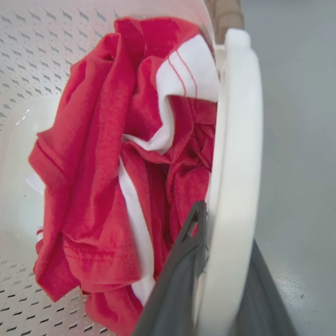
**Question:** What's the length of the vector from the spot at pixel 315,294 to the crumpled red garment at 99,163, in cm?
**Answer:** From the spot at pixel 315,294 to the crumpled red garment at 99,163 it is 19.8 centimetres.

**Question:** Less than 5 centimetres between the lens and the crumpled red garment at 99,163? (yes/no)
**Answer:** no

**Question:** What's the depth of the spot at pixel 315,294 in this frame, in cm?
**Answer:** In camera coordinates, the spot at pixel 315,294 has a depth of 17.2 centimetres.

